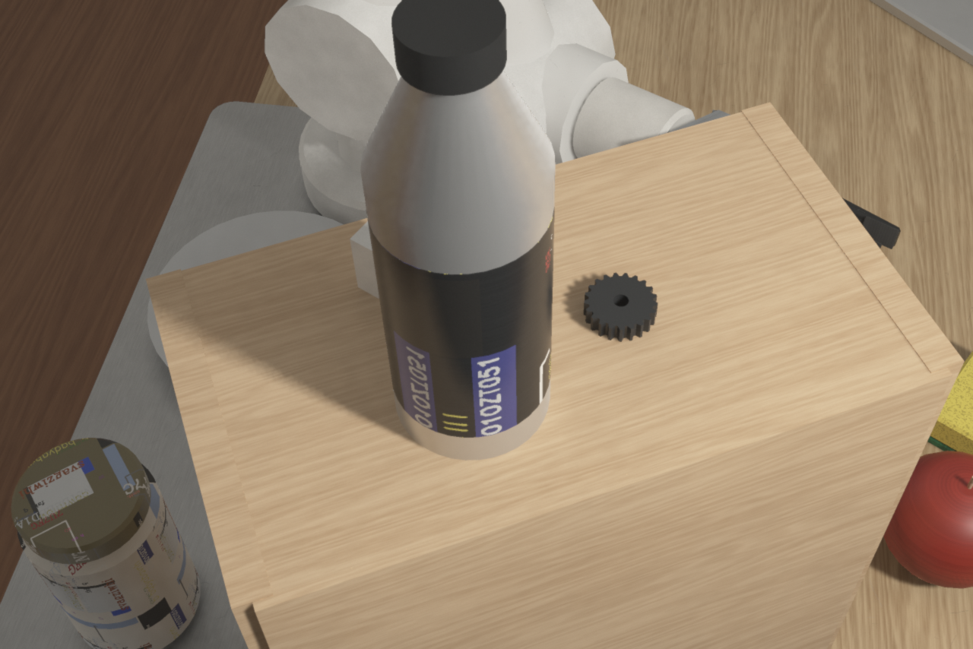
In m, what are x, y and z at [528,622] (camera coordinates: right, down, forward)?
(0.017, 0.118, 0.496)

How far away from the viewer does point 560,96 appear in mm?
818

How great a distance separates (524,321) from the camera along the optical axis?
39.3 cm

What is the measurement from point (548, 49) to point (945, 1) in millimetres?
394

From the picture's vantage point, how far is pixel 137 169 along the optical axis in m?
2.168

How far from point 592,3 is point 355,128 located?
189mm

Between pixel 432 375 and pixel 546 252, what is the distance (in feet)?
0.193

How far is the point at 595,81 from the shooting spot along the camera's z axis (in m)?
0.828

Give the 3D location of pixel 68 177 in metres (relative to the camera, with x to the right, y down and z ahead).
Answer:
(-0.719, -0.253, 2.160)

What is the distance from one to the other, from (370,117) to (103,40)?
174.8 cm

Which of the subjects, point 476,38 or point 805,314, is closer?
point 476,38

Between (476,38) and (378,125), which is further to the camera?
(378,125)

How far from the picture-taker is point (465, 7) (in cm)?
33.0

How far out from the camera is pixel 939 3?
1026 mm

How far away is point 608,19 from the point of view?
1.044 meters

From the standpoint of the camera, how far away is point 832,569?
0.572 meters

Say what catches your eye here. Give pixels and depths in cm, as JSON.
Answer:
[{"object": "jar", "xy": [106, 545], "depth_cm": 61.5}, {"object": "bottle", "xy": [462, 234], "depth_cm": 35.1}]

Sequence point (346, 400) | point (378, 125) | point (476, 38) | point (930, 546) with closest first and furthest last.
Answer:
point (476, 38), point (378, 125), point (346, 400), point (930, 546)
